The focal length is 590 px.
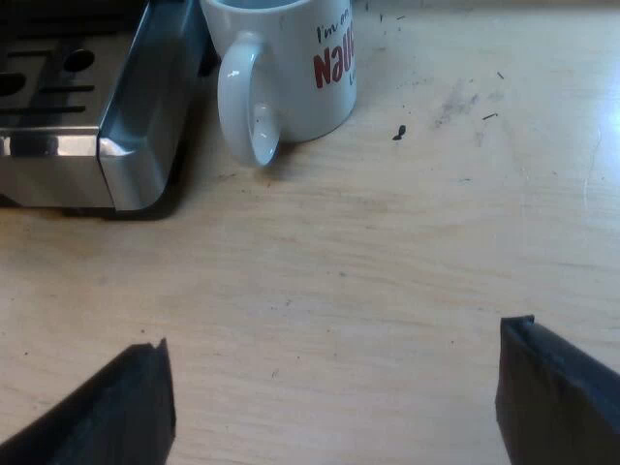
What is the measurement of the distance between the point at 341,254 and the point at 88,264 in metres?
0.144

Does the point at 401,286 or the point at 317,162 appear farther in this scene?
the point at 317,162

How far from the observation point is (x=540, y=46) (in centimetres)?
39.8

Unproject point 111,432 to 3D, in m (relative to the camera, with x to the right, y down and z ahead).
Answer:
(-0.031, 0.028, 0.089)

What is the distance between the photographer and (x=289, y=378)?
0.289 metres

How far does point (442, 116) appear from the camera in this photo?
37.3 cm

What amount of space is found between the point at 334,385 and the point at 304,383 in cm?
1.5

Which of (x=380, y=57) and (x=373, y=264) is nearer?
(x=373, y=264)

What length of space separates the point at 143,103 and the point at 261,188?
81 mm

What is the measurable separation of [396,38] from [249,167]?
0.528 feet

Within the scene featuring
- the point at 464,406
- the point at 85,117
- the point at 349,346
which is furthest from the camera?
the point at 85,117

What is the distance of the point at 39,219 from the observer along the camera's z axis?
36.1 cm

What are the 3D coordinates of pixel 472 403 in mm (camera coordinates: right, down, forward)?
(70, 74, 273)

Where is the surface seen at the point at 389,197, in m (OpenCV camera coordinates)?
(0.041, -0.027, 0.343)

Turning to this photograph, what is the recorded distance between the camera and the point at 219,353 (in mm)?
300

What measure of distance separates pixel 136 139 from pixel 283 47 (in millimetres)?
91

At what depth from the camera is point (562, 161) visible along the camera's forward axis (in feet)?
1.129

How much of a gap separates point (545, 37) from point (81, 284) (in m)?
0.335

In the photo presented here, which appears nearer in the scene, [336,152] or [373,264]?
[373,264]

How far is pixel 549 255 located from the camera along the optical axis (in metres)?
0.311

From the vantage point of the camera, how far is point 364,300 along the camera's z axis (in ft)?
1.009

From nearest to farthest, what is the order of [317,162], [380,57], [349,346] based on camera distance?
[349,346]
[317,162]
[380,57]

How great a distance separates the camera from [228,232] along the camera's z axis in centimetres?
34.1
